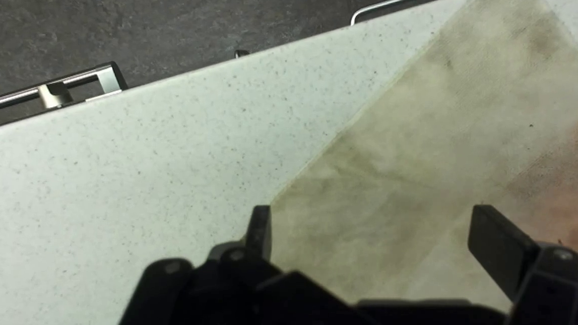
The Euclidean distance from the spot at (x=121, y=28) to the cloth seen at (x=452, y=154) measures 112 centimeters.
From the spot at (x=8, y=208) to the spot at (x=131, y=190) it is 11 centimeters.
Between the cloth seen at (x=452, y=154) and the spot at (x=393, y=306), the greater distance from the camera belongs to the cloth seen at (x=452, y=154).
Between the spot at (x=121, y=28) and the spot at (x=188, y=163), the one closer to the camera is the spot at (x=188, y=163).
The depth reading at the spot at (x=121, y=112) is 28 centimeters.
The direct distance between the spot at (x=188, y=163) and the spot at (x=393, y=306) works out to 23 centimeters.
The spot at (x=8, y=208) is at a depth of 31 centimeters.
